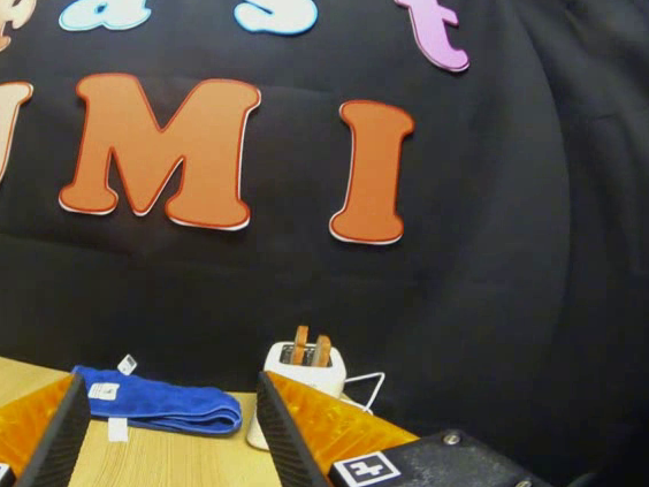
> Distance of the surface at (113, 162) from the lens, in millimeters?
Around 586 millimetres.
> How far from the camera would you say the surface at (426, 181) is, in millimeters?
Around 732 millimetres.
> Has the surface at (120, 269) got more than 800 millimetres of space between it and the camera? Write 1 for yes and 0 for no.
0
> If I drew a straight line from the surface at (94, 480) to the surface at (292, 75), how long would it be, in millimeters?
Around 843 millimetres.
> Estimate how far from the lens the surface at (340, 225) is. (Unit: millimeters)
Around 692 millimetres.
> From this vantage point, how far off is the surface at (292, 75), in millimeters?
Around 675 millimetres.
